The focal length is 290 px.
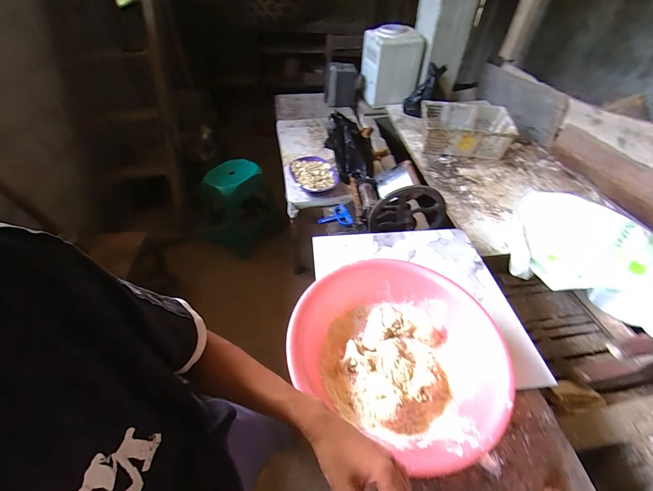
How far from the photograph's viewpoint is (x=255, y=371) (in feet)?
1.27

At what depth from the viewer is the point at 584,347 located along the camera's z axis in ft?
3.63

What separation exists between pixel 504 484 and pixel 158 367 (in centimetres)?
61.9

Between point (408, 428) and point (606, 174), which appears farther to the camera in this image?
point (606, 174)

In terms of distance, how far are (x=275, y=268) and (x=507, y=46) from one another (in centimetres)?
221.0

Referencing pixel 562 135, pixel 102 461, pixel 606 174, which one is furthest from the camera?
pixel 562 135

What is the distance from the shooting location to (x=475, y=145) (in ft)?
5.47

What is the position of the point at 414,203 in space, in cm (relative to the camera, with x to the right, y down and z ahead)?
(29.6, -14.0, 98.5)

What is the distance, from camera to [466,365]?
24.15 inches

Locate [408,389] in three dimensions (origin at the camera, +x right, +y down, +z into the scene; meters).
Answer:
(0.161, 0.283, 0.580)

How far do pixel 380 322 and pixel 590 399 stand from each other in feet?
2.64

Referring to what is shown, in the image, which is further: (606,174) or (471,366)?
(606,174)

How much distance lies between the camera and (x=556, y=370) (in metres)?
1.04

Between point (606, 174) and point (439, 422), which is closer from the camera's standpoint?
point (439, 422)

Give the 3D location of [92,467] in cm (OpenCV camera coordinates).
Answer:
(-17.4, 16.4, 21.8)

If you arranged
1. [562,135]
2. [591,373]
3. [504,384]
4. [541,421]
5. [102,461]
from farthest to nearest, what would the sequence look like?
[562,135], [591,373], [541,421], [504,384], [102,461]

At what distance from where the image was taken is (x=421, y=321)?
713mm

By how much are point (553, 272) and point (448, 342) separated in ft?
2.25

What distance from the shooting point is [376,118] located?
213.7 centimetres

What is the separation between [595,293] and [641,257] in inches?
6.43

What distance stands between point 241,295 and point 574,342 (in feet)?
5.94

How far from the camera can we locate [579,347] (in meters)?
1.10

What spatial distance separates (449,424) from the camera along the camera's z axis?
0.55 m
